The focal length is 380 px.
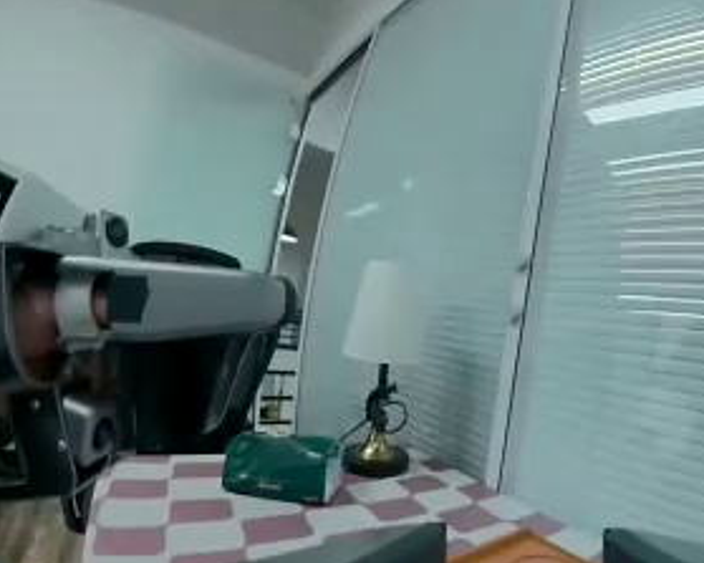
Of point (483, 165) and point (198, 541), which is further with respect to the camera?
point (483, 165)

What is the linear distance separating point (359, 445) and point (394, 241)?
22.76 inches

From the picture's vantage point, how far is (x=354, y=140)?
1.55 meters

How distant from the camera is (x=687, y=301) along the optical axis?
37.5 cm

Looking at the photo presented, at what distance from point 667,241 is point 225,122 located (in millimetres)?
2527

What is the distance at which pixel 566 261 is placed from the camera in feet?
1.91

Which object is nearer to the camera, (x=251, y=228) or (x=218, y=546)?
(x=218, y=546)

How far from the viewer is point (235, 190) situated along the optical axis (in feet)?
8.02

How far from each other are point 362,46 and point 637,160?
5.829 ft

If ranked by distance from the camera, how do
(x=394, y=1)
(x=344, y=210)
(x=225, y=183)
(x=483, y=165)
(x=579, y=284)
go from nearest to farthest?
1. (x=579, y=284)
2. (x=483, y=165)
3. (x=344, y=210)
4. (x=394, y=1)
5. (x=225, y=183)

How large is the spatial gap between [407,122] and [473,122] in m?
0.34

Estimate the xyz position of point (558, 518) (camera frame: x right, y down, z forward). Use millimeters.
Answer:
(308, 392, 478)

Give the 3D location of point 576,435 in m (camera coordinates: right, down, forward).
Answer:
(0.340, 0.245, 0.492)

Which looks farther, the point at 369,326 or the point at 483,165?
the point at 483,165

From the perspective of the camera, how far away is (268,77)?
2498 millimetres

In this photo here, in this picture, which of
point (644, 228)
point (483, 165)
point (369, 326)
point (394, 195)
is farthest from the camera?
point (394, 195)

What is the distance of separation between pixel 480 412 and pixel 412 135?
84.2 centimetres

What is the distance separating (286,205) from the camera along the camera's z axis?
244.8cm

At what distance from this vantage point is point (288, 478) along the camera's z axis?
544 mm

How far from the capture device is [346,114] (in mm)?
1689

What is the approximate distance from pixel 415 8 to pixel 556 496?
1.73 metres

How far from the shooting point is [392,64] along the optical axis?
1.44 metres

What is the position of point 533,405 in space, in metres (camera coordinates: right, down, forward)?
(0.302, 0.214, 0.580)
